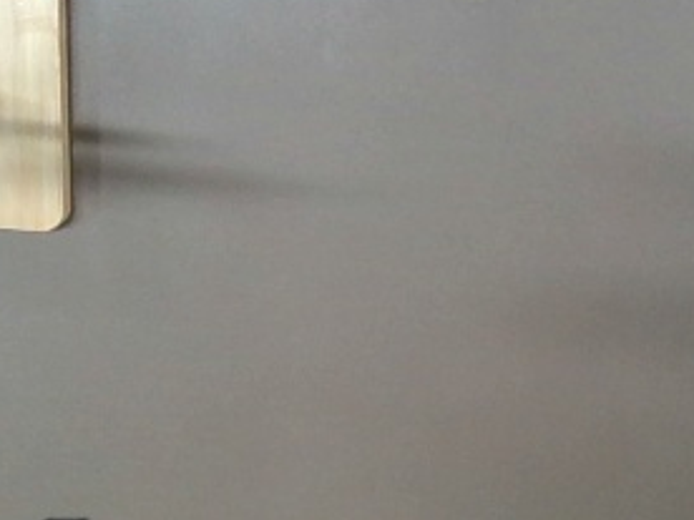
**Could you estimate how far point (665, 295) is from the camera? Tell me briefly.**
Around 0.609 meters.

**what is distance of point (484, 159) to the camera
Tell me briefly.**
About 0.602 meters from the camera.

**Quick one: depth of point (375, 300)? Tell me briefly.**
Roughly 0.633 meters from the viewpoint.

**At what distance from the camera does point (519, 468) appear? Tell me briefly.**
Somewhere near 0.649 meters.

